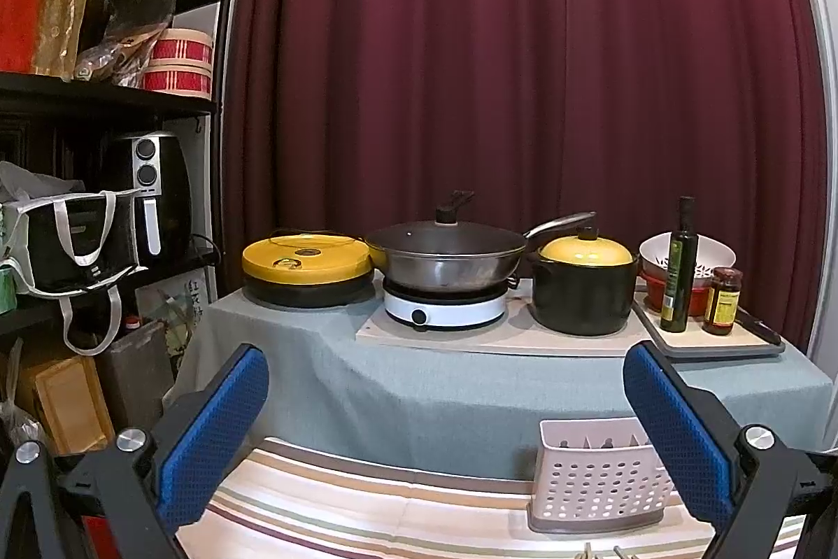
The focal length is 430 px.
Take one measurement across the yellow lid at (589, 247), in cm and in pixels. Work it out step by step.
True size ~ 17.1 cm
Opposite edges: (542, 247), (625, 247)
Size in the image = 625 - 542 = 83 px
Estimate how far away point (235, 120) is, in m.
1.14
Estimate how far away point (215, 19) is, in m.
0.99
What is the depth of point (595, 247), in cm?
81.0
